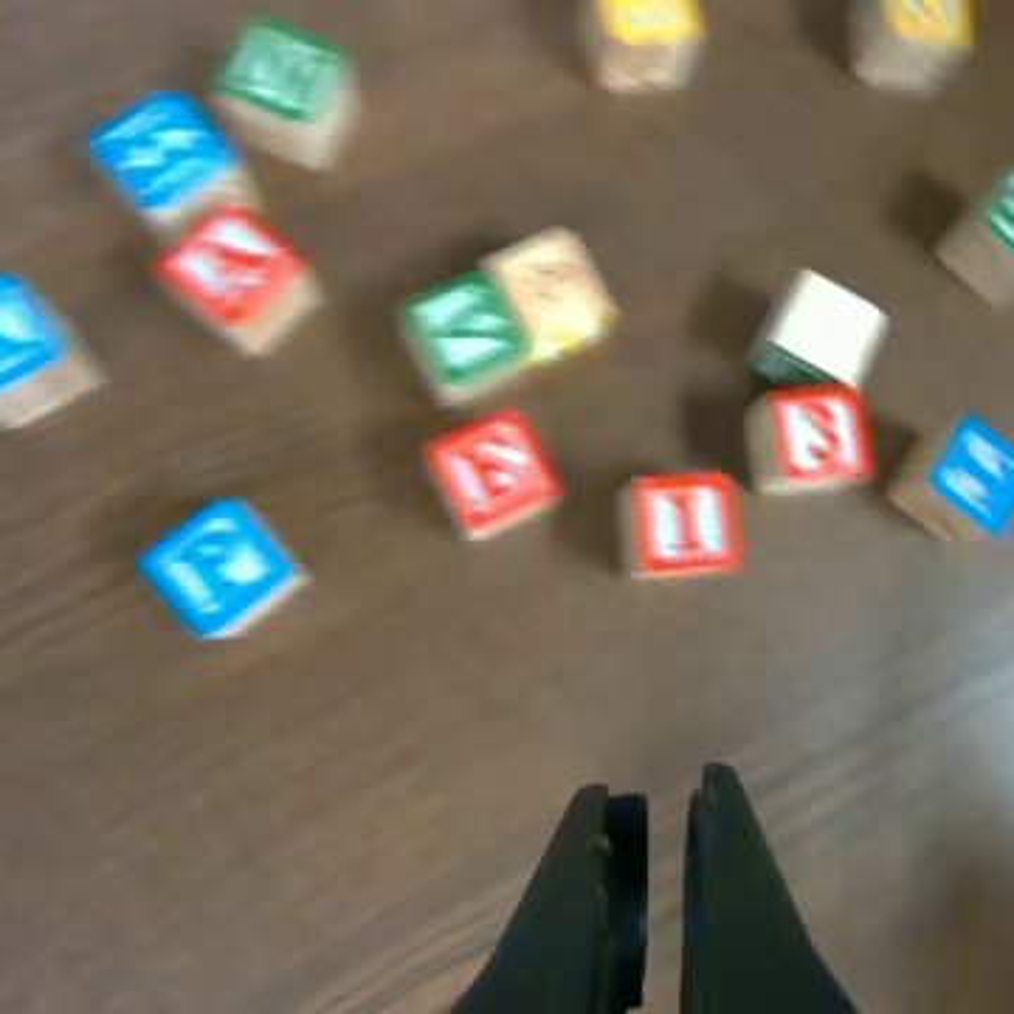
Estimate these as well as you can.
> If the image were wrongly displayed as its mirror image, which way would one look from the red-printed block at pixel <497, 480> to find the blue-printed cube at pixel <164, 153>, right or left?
right
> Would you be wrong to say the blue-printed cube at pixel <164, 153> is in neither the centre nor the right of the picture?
no
